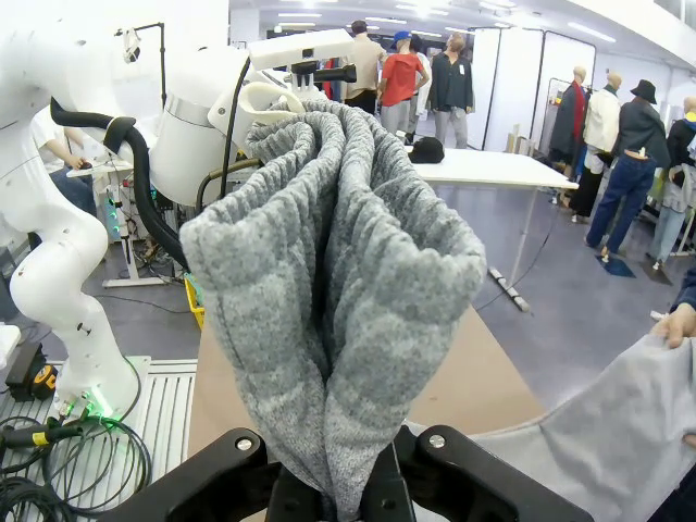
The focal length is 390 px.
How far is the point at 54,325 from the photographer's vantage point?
0.55m

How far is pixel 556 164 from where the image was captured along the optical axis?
154.00 inches

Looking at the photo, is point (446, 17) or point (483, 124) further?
point (483, 124)

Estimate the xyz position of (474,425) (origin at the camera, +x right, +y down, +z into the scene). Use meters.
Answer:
(0.203, 0.251, 0.583)

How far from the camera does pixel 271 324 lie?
0.08 metres

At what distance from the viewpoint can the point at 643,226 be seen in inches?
145.24

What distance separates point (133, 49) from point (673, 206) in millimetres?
4257

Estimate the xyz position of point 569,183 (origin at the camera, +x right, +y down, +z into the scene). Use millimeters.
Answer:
(1235, -490, 1941)

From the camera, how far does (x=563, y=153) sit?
3.71 metres

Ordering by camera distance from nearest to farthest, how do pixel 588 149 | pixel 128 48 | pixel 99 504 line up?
pixel 99 504
pixel 128 48
pixel 588 149

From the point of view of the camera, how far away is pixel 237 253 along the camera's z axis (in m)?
0.07

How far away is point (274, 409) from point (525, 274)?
9.684 ft

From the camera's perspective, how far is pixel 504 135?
16.862 feet

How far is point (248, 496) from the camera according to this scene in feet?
0.31

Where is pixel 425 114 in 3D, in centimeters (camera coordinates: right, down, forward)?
(92.5, -188.5, 446.3)

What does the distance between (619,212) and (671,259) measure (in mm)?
1027

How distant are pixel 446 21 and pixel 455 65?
1626 millimetres

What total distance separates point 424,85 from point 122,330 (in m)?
3.62

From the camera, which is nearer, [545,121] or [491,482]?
[491,482]

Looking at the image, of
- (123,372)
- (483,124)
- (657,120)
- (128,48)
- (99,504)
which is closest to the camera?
(99,504)

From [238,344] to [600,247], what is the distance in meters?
3.80

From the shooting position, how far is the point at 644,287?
103.04 inches

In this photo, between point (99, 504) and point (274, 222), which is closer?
point (274, 222)
